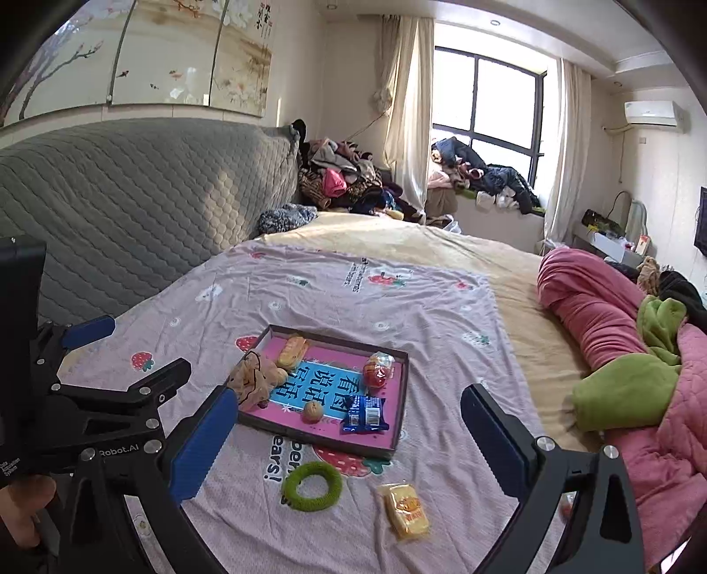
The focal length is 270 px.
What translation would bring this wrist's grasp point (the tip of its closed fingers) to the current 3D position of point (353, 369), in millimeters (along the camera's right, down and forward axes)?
(3, 83, 395)

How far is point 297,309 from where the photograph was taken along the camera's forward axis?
672 millimetres

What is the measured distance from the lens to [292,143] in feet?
5.133

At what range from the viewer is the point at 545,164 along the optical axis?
2.250m

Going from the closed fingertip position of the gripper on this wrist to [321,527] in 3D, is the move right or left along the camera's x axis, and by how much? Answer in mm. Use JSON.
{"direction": "left", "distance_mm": 38}

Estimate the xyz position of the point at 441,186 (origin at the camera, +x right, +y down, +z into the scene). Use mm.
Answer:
(886, -1203, 2377)

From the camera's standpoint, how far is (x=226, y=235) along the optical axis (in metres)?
1.080

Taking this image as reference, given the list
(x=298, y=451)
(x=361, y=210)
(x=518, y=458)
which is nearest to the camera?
(x=518, y=458)

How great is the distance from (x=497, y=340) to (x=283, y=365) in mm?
516

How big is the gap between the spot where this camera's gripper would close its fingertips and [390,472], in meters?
0.299

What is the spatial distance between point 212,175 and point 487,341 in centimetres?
116.2

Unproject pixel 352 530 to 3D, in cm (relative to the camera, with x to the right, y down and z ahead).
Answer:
(0.2, 27.8, 25.7)

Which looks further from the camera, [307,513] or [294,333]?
[294,333]

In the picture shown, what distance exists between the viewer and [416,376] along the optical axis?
0.513m

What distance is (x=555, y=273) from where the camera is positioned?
71.1cm

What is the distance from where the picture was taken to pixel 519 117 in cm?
227.0

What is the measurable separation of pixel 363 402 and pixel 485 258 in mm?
1084

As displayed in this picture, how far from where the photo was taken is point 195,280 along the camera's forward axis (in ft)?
2.447

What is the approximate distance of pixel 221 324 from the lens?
0.601 meters

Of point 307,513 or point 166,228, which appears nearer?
point 307,513

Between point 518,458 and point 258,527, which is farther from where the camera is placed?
point 258,527

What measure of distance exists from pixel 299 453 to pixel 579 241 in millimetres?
3302

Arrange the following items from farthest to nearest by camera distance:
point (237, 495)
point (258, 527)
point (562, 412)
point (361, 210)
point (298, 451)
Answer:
point (361, 210)
point (562, 412)
point (298, 451)
point (237, 495)
point (258, 527)

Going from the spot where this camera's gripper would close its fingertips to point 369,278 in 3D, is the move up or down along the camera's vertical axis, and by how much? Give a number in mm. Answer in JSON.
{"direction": "up", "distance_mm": 131}

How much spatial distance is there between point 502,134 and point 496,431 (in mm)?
3734

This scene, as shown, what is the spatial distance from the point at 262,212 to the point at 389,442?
4.260ft

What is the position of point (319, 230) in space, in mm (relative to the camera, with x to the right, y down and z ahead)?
(-161, -395, 1330)
